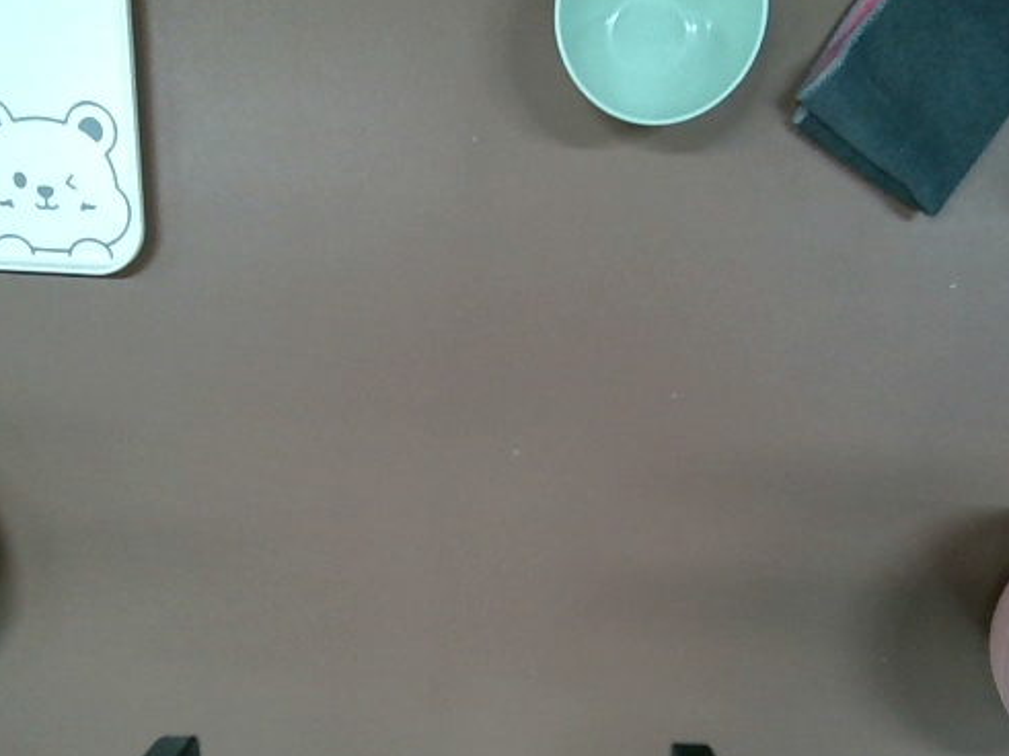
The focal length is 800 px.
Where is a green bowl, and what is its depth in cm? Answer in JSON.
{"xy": [656, 48], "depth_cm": 49.0}
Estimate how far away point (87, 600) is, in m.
0.616
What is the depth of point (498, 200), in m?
0.527
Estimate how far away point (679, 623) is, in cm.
59.5
